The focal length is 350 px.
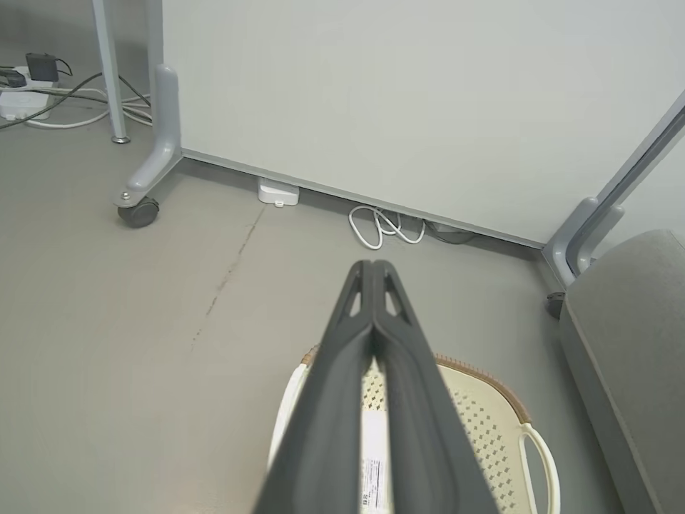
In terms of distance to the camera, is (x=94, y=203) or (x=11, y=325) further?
(x=94, y=203)

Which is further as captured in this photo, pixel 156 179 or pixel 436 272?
pixel 436 272

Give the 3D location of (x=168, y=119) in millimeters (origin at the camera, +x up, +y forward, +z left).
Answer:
(272, 711, 340)

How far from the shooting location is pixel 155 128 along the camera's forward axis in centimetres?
72.4

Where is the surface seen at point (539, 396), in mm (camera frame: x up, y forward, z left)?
(-260, 610, -366)

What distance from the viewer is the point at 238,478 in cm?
43.9

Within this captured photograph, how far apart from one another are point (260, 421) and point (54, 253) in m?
0.442

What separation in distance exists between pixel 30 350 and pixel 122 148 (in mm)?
523

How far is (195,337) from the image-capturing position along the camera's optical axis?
1.825 ft

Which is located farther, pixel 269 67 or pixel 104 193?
pixel 104 193

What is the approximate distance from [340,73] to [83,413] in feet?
2.091

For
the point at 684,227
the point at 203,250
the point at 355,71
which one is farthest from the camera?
the point at 684,227

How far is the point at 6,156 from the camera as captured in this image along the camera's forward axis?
73.9cm

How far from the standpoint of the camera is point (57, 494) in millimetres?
393

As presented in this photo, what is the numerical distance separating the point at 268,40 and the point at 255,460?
652 mm

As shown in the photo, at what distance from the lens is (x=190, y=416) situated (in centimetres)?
47.8

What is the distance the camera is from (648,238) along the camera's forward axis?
519 millimetres

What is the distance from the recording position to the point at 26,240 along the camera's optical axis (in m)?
0.612

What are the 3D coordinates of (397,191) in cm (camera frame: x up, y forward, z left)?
(15.1, 78.7, -12.9)

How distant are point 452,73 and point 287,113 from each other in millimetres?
323

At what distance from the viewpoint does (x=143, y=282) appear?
606 millimetres

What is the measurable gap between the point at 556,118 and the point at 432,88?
26.0cm

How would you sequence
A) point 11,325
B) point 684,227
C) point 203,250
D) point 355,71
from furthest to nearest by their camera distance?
point 684,227
point 203,250
point 355,71
point 11,325
